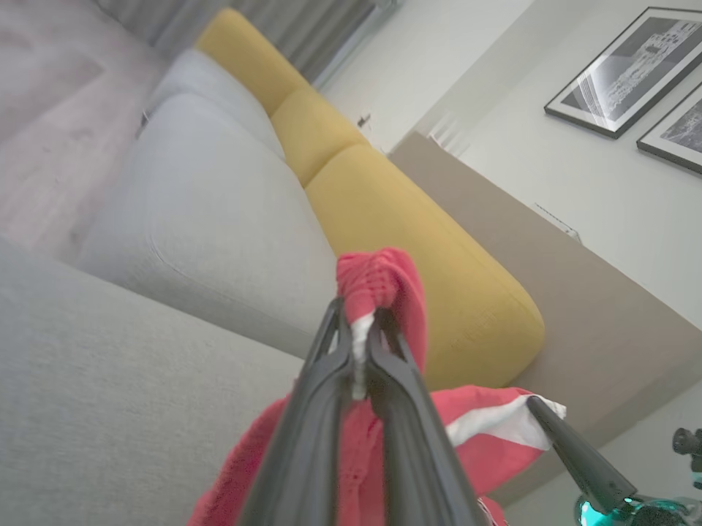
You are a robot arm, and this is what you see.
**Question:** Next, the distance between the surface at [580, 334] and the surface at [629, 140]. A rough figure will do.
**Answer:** roughly 0.9 m

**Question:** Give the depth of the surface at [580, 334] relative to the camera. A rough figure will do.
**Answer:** roughly 0.9 m

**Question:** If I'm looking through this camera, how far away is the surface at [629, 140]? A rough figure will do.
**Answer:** roughly 1.3 m

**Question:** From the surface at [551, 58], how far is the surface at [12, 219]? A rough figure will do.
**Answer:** roughly 2.2 m

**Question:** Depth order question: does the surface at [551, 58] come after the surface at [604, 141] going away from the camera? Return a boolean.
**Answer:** true

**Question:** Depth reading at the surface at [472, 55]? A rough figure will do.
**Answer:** roughly 1.8 m

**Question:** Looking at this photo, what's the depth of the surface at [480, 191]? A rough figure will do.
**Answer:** roughly 1.3 m

